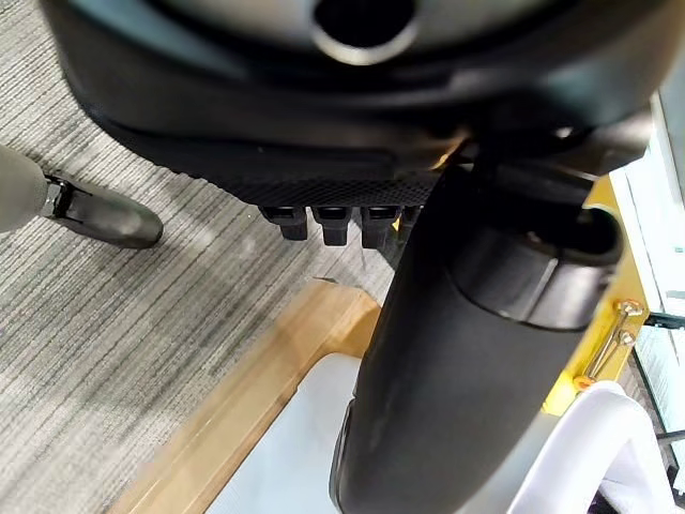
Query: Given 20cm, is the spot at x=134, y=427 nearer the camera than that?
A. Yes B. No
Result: B.
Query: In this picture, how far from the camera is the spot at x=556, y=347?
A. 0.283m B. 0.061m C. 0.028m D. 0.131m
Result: B.
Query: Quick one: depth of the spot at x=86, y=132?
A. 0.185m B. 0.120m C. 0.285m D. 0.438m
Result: D.
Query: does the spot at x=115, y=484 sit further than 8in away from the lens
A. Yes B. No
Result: A.
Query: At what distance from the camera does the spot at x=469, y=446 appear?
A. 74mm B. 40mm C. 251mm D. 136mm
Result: A.
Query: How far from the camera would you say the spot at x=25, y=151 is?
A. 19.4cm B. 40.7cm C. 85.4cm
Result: B.
